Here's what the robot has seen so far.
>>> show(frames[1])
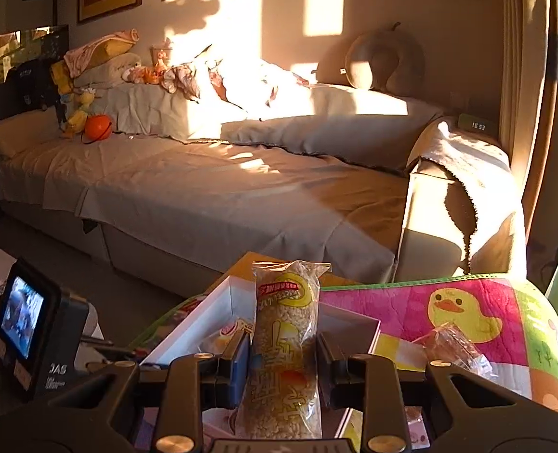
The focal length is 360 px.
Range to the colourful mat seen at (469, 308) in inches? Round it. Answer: 19
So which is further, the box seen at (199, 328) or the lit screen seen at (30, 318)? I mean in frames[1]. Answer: box
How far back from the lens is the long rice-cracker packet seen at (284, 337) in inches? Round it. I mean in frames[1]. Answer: 5
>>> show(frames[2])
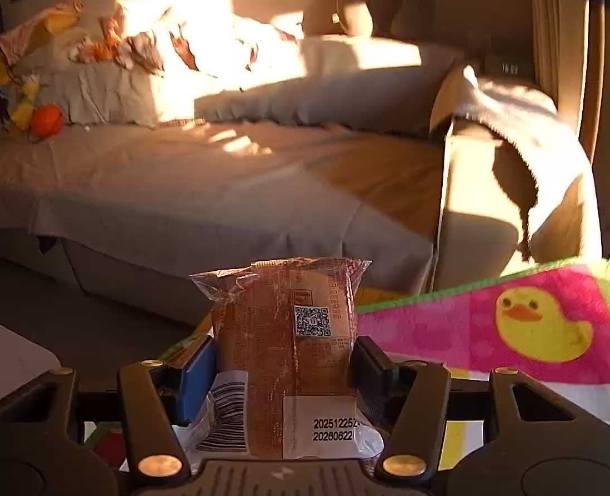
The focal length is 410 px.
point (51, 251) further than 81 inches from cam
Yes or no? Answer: no
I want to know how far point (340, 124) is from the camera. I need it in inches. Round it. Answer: 49
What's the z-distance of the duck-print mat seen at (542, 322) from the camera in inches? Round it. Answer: 16
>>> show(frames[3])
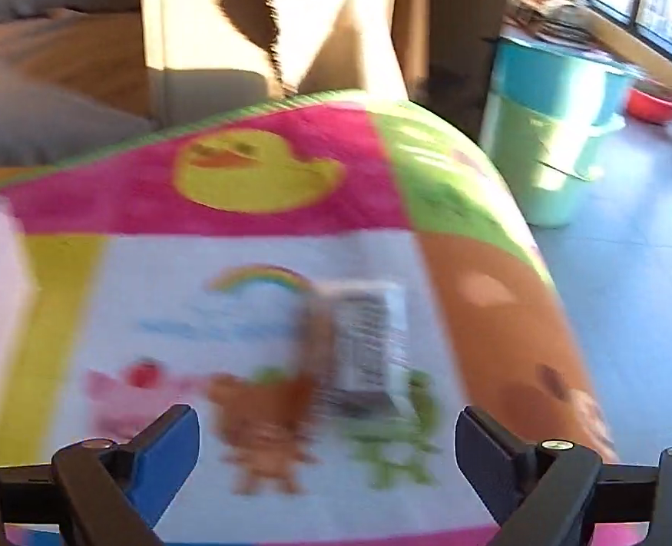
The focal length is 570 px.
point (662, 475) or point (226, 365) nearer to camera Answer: point (662, 475)
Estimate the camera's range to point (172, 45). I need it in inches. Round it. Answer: 24
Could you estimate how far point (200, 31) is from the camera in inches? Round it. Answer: 24
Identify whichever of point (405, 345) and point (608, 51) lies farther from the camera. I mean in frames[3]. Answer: point (608, 51)
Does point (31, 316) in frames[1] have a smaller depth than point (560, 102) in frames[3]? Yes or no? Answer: yes
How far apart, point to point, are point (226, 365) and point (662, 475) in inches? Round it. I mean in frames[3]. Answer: 9
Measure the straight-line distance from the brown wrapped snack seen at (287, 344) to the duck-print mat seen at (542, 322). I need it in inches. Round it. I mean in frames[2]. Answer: 16
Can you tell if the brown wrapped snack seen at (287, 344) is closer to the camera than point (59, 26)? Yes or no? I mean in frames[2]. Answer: yes
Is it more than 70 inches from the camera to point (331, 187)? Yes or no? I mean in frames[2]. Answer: no
